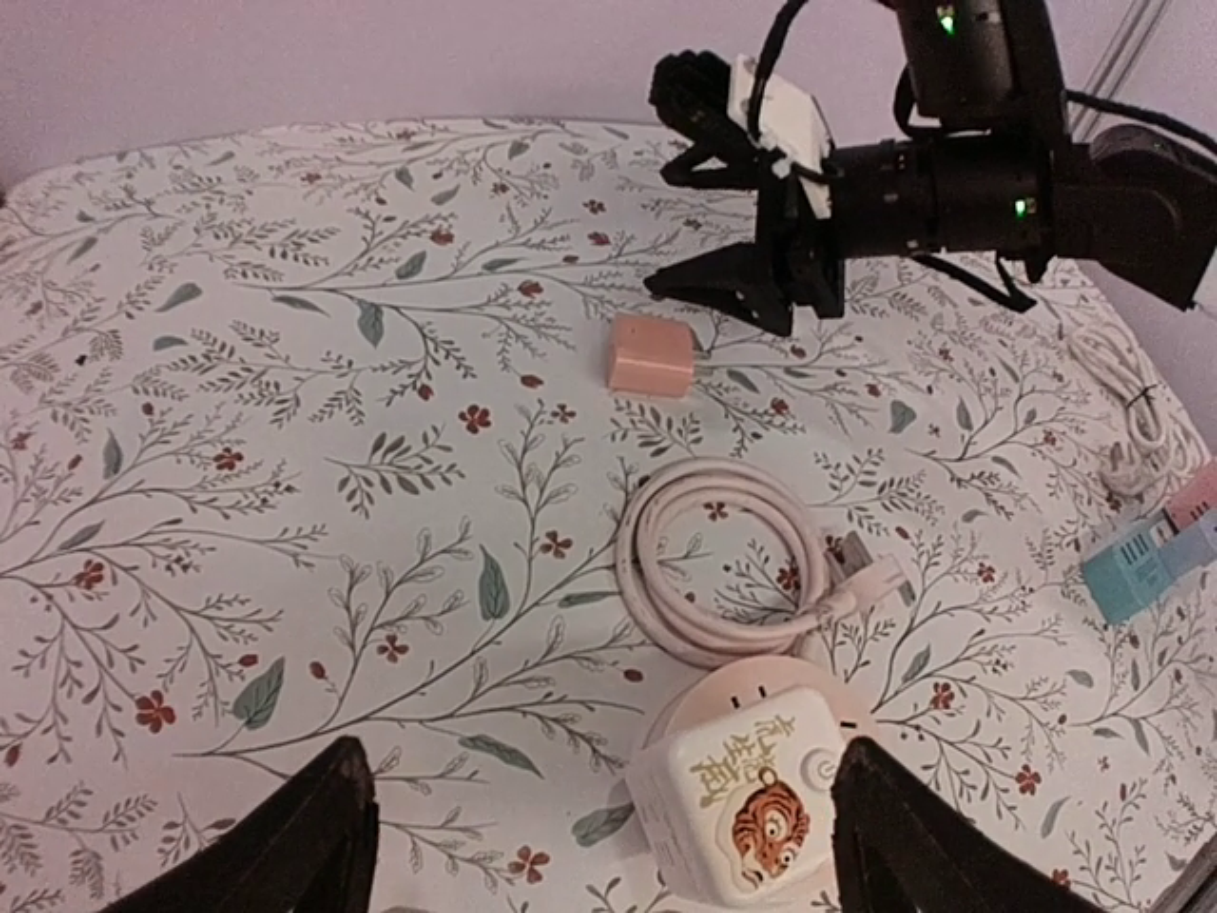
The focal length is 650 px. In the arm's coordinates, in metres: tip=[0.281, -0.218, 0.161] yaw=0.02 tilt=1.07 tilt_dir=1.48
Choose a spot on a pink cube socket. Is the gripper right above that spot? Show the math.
Pink cube socket: at (653, 347)
Where the gripper would land: (519, 824)
Error right in the image ≈ 0.054 m
Error up in the image ≈ 0.231 m
Image right, in the arm's axes = (cos(yaw), sin(yaw)) = (cos(0.02), sin(0.02)) = (1.000, 0.020)
Image up, in the arm's axes = (-sin(yaw), cos(yaw)) = (-0.020, 1.000)
Move = error right × image right + error up × image up = 0.054 × (1.000, 0.020) + 0.231 × (-0.020, 1.000) = (0.049, 0.232) m
New position = tip + move = (0.281, -0.218) + (0.049, 0.232) = (0.330, 0.014) m
Distance to move = √(0.049² + 0.232²) = 0.237 m
Lined up (within 0.02 m)? 0.237 ≥ 0.02, so no
